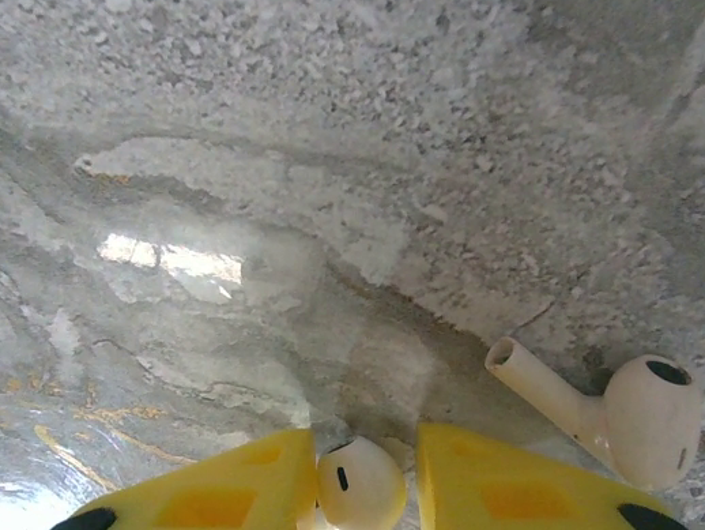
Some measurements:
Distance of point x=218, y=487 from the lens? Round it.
Approx. 7 centimeters
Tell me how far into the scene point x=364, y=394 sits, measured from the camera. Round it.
Approx. 9 centimeters
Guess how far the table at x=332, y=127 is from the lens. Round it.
Approx. 7 centimeters
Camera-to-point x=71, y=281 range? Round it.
Approx. 9 centimeters
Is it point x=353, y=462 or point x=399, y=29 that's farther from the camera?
Point x=353, y=462
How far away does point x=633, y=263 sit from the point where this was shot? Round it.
Approx. 7 centimeters
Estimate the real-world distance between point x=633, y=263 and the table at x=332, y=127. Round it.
Approx. 5 centimeters
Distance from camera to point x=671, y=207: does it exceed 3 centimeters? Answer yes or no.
Yes
